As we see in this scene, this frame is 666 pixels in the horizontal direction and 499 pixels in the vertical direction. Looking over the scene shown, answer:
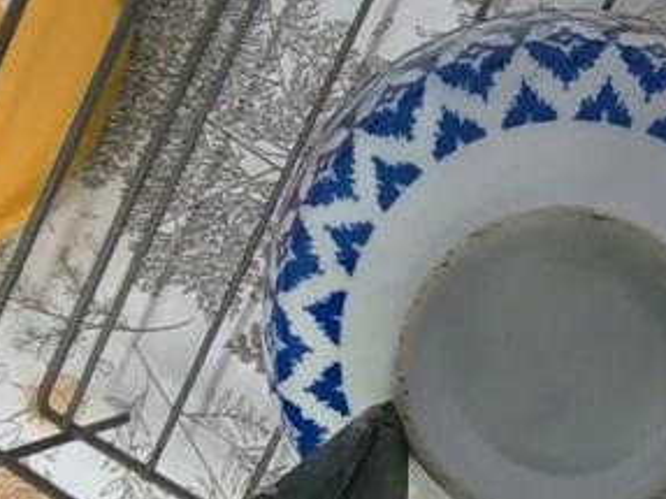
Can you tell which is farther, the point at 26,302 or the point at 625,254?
the point at 26,302

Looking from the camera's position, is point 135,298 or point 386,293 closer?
point 386,293

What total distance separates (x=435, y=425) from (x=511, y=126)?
46mm

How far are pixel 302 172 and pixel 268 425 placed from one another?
16.2cm

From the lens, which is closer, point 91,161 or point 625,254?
point 625,254

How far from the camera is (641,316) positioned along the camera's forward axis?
0.139 meters

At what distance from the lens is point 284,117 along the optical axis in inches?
12.66

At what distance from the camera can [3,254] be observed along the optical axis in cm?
36.1

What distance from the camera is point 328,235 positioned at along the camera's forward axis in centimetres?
16.3

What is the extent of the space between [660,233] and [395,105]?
47 millimetres

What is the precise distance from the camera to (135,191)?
0.318 meters

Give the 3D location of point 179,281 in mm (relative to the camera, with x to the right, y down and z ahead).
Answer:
(-46, 11, 335)

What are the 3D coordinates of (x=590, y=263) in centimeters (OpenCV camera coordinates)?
(3.7, 0.2, 14.1)

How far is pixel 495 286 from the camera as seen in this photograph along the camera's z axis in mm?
144

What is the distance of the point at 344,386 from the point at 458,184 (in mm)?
37

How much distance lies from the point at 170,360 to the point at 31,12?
0.117 meters

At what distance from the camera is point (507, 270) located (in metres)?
0.143

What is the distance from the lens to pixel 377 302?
0.156 m

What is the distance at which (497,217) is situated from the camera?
14.7cm

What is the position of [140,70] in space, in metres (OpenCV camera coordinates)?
(-0.058, -0.056, 0.342)

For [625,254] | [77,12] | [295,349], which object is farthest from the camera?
[77,12]

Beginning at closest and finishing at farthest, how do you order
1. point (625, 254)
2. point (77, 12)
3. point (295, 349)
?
point (625, 254) < point (295, 349) < point (77, 12)

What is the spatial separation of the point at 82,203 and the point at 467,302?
22.7cm
